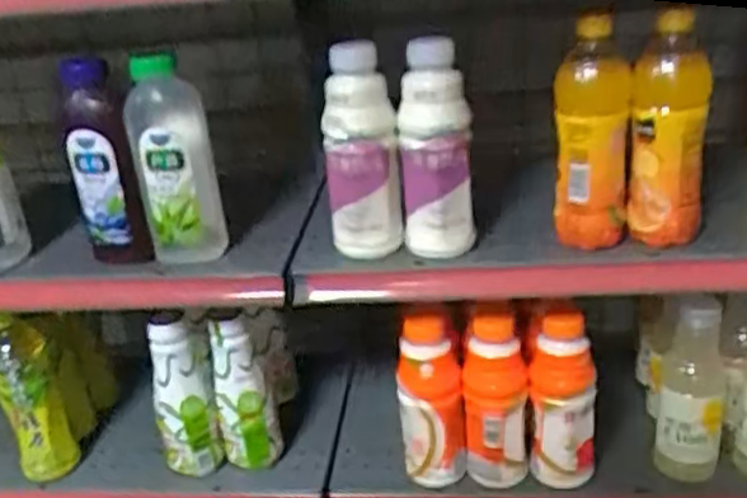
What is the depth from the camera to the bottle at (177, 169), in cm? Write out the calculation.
Opposite edges: (151, 53), (191, 263)
Actual span parallel to the image plane: about 21.3 cm
Span in pixels = sqrt((191 - 151)^2 + (263 - 53)^2) = 214 px
Focal length: about 800 px
Distance = focal length * actual span / span in pixels = 800 * 21.3 / 214 = 79.6 cm
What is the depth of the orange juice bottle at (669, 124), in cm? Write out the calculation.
Opposite edges: (674, 5), (666, 246)
Actual span parallel to the image plane: about 21.5 cm
Span in pixels = sqrt((674 - 666)^2 + (246 - 5)^2) = 241 px
Distance = focal length * actual span / span in pixels = 800 * 21.5 / 241 = 71.4 cm
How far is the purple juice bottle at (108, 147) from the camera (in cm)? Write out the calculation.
Opposite edges: (73, 56), (125, 263)
Actual span parallel to the image plane: about 21.1 cm
Span in pixels = sqrt((125 - 73)^2 + (263 - 56)^2) = 213 px
Distance = focal length * actual span / span in pixels = 800 * 21.1 / 213 = 79.2 cm
